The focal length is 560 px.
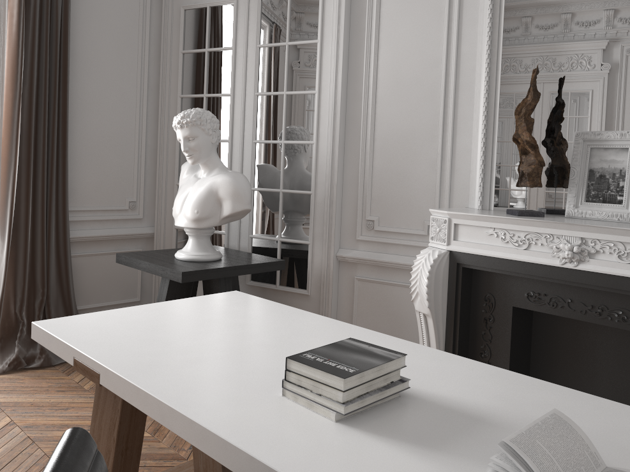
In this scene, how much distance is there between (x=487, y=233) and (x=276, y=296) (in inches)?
65.3

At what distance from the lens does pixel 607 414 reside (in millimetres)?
1447

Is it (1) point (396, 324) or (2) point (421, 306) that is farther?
(1) point (396, 324)

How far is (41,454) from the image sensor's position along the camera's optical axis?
2.62 metres

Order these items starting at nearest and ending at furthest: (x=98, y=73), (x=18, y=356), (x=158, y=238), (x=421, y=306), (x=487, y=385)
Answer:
(x=487, y=385) → (x=421, y=306) → (x=18, y=356) → (x=98, y=73) → (x=158, y=238)

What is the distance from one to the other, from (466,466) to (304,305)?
269 cm

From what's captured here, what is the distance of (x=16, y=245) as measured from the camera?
3672 mm

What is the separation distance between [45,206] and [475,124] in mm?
2783

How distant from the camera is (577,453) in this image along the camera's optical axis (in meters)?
1.12

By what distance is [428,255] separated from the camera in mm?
2942

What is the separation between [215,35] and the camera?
4.01m

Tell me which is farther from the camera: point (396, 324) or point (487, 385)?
point (396, 324)

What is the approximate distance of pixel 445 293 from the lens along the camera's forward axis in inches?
116

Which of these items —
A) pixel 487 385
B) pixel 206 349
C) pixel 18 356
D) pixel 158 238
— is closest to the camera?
pixel 487 385

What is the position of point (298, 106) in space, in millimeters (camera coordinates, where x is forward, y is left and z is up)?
(3728, 112, 871)

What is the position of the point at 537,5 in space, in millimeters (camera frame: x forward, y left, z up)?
(2888, -1178, 1217)

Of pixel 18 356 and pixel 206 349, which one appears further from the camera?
pixel 18 356

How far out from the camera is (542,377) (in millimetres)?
3014

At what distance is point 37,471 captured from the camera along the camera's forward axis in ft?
8.15

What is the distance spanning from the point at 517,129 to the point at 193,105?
7.87ft

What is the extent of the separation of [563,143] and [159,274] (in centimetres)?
228

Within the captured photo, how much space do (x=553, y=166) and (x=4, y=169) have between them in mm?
3275

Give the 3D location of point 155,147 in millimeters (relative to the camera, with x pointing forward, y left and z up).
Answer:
(4415, 1261, 704)
